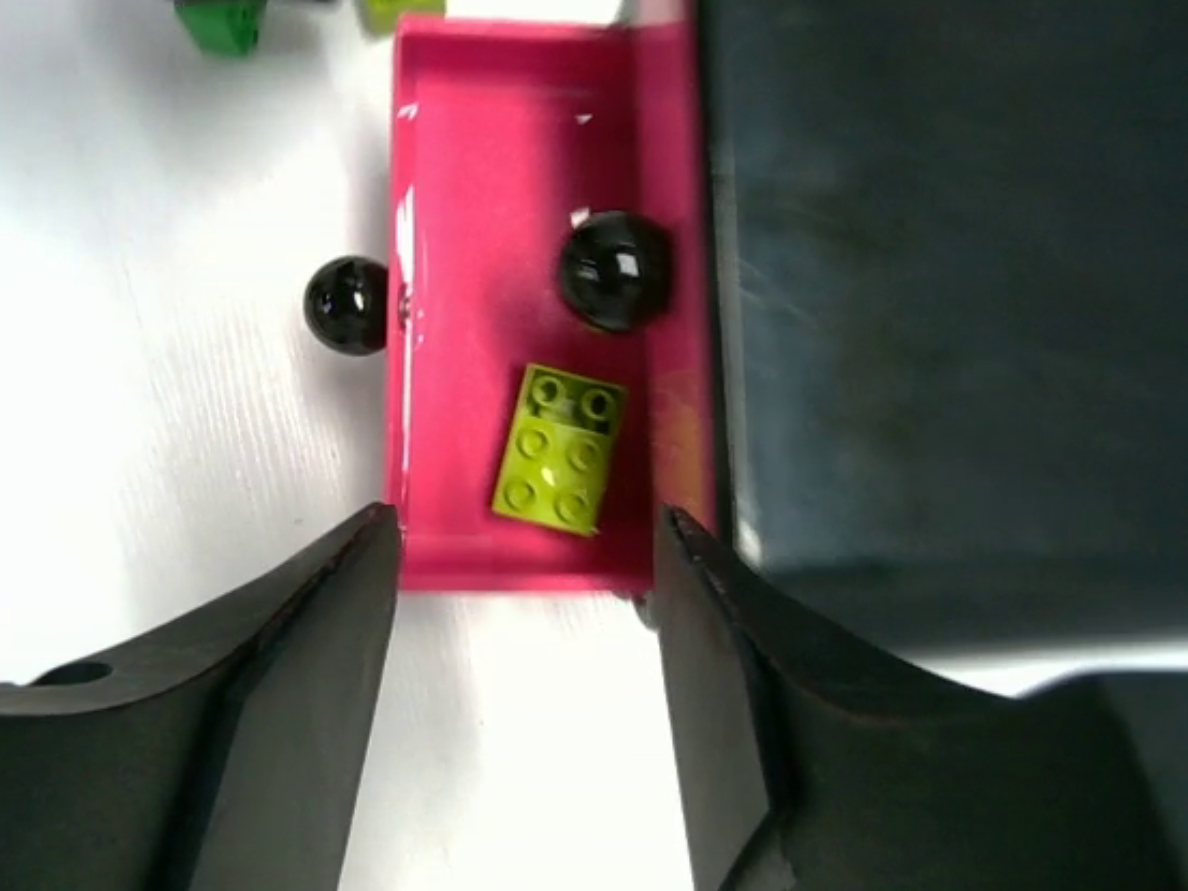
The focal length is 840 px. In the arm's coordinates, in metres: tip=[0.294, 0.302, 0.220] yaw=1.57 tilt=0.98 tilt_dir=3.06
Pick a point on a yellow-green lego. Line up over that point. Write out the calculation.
Yellow-green lego: at (561, 451)
Where the gripper would land: (500, 515)
Offset right in the image: about 0.019 m
Offset up in the image: about 0.020 m
Image right, in the arm's axes = (cos(yaw), sin(yaw)) = (cos(1.57), sin(1.57)) = (0.001, 1.000)
Image up, in the arm's axes = (-sin(yaw), cos(yaw)) = (-1.000, 0.001)
Move = offset right * image right + offset up * image up = 0.019 * (0.001, 1.000) + 0.020 * (-1.000, 0.001) = (-0.020, 0.019) m
New position = tip + move = (0.294, 0.302) + (-0.020, 0.019) = (0.274, 0.321) m
Distance to move = sqrt((-0.020)^2 + 0.019^2) = 0.028 m
Lined up before moving (within 0.02 m)? 0.028 >= 0.02, so no
